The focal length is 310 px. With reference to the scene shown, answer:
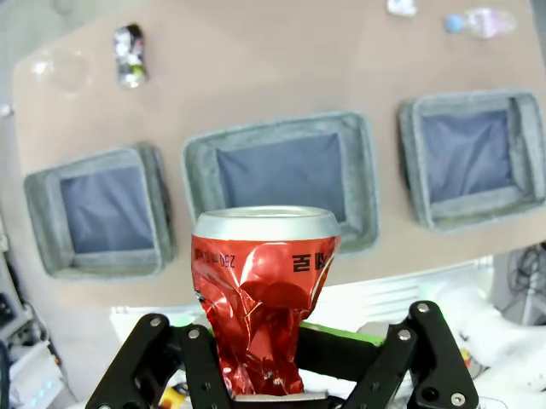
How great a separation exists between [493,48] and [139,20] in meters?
0.692

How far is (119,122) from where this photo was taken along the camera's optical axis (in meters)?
0.519

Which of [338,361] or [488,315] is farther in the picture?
[488,315]

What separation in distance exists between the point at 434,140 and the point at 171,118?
0.469 metres

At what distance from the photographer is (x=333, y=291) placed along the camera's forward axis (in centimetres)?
72.7

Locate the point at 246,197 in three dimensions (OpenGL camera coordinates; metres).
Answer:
(-0.042, 0.031, -0.534)

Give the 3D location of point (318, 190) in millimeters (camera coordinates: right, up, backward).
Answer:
(82, 43, -527)

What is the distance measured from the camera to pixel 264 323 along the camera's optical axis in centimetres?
10.2

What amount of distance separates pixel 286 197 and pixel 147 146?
252mm

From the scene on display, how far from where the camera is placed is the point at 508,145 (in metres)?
0.477

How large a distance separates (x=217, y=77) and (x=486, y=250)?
62.4cm

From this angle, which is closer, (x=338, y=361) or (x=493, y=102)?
(x=338, y=361)

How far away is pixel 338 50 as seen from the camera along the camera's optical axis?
0.474 meters

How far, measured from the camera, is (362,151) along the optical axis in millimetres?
473

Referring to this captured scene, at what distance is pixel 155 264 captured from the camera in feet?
1.795

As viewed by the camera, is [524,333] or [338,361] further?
[524,333]

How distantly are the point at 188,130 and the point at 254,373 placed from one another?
0.485 m

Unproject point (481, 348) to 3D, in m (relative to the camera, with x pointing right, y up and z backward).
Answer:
(0.438, -0.276, -0.503)

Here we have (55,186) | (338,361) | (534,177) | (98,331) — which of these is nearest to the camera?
(338,361)

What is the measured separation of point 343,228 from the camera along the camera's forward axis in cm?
53.9

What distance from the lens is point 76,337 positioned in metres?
1.697

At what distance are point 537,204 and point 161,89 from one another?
72.7 cm

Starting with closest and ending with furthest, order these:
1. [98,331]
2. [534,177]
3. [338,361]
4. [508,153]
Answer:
1. [338,361]
2. [534,177]
3. [508,153]
4. [98,331]
